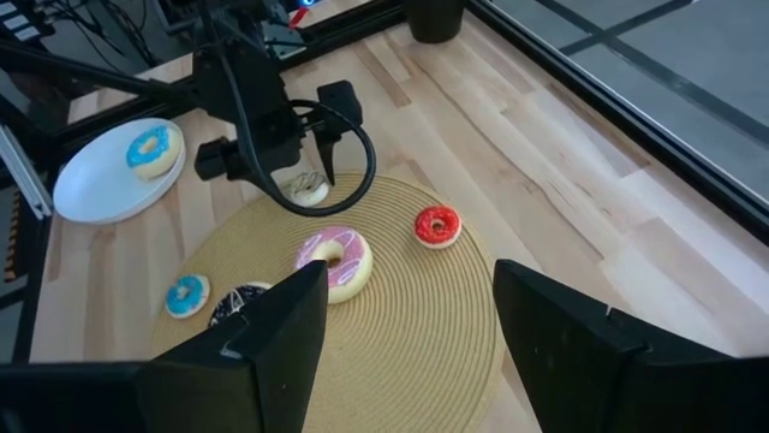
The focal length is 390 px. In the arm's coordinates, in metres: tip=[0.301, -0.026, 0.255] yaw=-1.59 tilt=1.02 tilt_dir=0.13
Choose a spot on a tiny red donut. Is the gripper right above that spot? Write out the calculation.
Tiny red donut: pixel (439, 221)
Spot straight below the gripper: (472, 426)
Error right in the picture ~ -0.010 m
Error up in the picture ~ 0.190 m
Picture right, in the arm's axes = (cos(yaw), sin(yaw)) = (cos(-1.59), sin(-1.59)) = (-0.019, -1.000)
Picture up, in the arm's axes = (-sin(yaw), cos(yaw)) = (1.000, -0.019)
Move = error right * picture right + error up * picture up = -0.010 * (-0.019, -1.000) + 0.190 * (1.000, -0.019) = (0.190, 0.006) m
Goal = tip + move = (0.301, -0.026) + (0.190, 0.006) = (0.491, -0.020) m
Length of the move = sqrt(0.190**2 + 0.006**2) = 0.190 m
Lined up (within 0.02 m)? 0.190 >= 0.02, so no
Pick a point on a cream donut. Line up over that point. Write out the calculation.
Cream donut: pixel (338, 245)
Spot straight below the gripper: (472, 426)
Error right in the picture ~ -0.115 m
Error up in the picture ~ 0.167 m
Picture right, in the arm's axes = (cos(yaw), sin(yaw)) = (cos(-1.59), sin(-1.59)) = (-0.019, -1.000)
Picture up, in the arm's axes = (-sin(yaw), cos(yaw)) = (1.000, -0.019)
Move = error right * picture right + error up * picture up = -0.115 * (-0.019, -1.000) + 0.167 * (1.000, -0.019) = (0.169, 0.112) m
Goal = tip + move = (0.301, -0.026) + (0.169, 0.112) = (0.470, 0.086) m
Length of the move = sqrt(0.169**2 + 0.112**2) = 0.203 m
Lined up before the move (within 0.02 m)? 0.203 >= 0.02, so no
